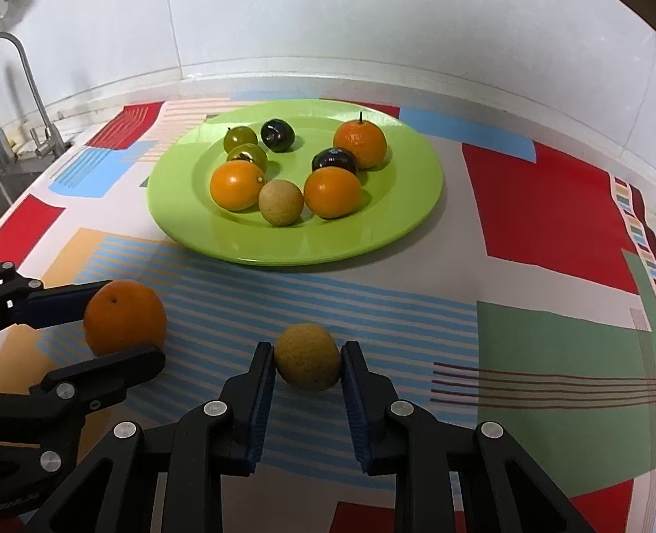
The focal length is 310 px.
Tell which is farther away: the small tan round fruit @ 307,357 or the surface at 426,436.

the small tan round fruit @ 307,357

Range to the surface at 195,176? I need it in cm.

It's about 21.3cm away.

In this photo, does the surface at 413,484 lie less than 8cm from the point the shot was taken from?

Yes.

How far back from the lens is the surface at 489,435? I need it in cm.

6.4cm from the camera.

